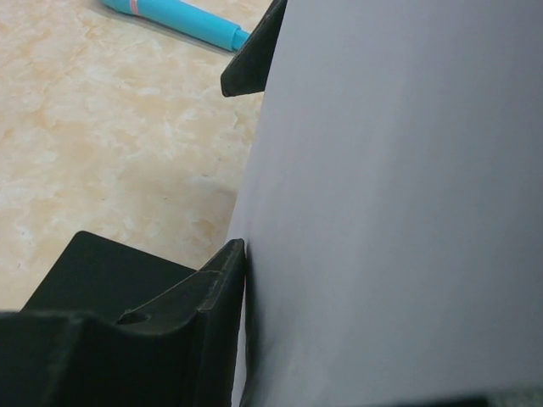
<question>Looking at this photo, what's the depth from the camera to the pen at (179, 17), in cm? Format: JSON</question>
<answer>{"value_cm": 45.4}</answer>
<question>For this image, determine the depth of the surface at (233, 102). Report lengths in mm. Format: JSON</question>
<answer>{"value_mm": 418}</answer>
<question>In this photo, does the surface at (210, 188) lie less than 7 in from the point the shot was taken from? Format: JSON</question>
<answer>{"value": false}</answer>
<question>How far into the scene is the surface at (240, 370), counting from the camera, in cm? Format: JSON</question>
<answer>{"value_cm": 11.8}</answer>
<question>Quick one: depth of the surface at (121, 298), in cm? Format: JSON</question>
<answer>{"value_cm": 28.2}</answer>
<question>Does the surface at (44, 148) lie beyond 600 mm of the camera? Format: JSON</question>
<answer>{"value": false}</answer>
